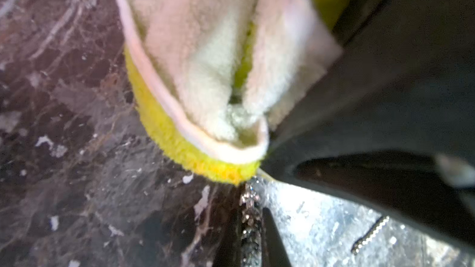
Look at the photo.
[request] Before approaching the marble seen at (88, 214), how far must I move horizontally and vertically to be lined up?
1. 2.9 in right; 0.2 in up 2. 2.9 in left; 0.2 in up
[reply] 2
[request] At what distance from the camera does the marble seen at (88, 214) appear?
1. 3.6 in 2. 5.9 in 3. 1.3 in 4. 2.2 in
[reply] 1
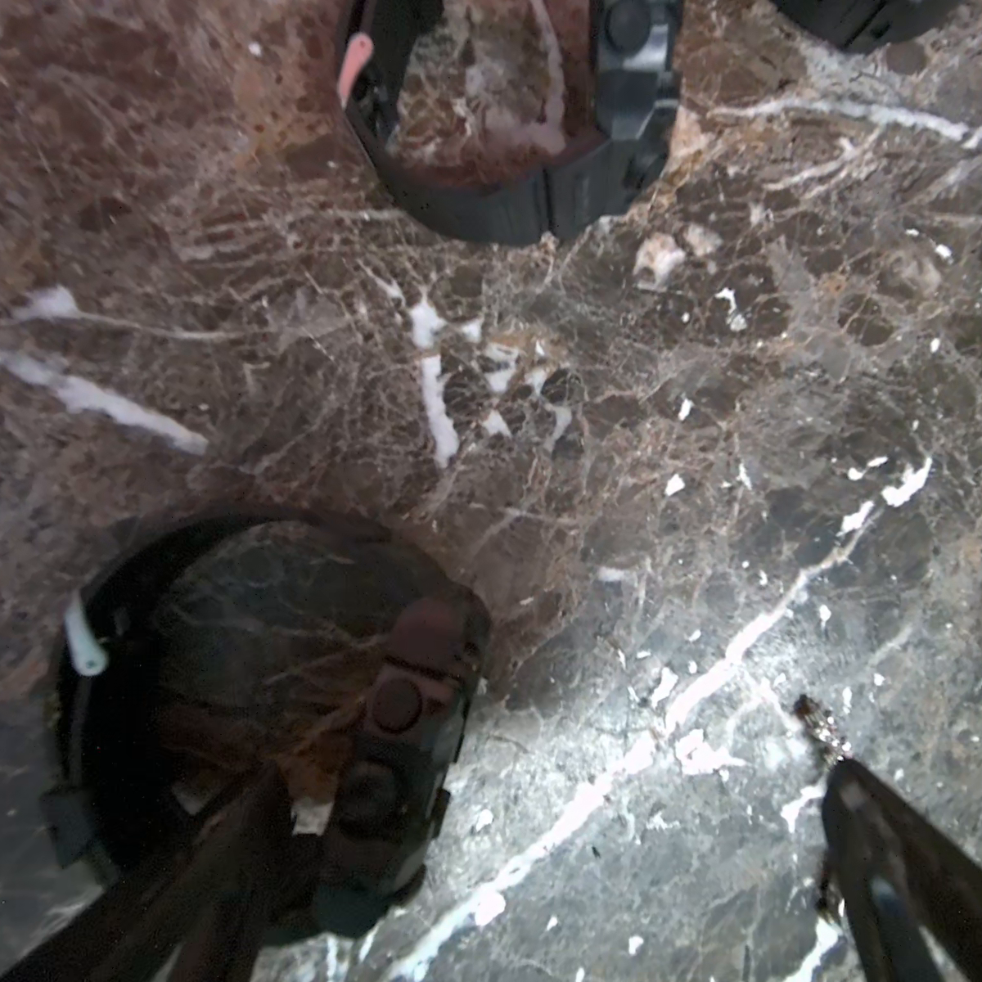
[request] Before approaching the black wristwatch seen at (611, 161), how far must I move horizontally and vertically to be lined up?
1. 0.5 in right; 3.6 in down 2. 0.5 in right; 3.6 in up
[reply] 2
[request] At what distance from the camera does the black wristwatch seen at (611, 161) appear?
1. 1.5 in 2. 2.6 in 3. 4.5 in
[reply] 3
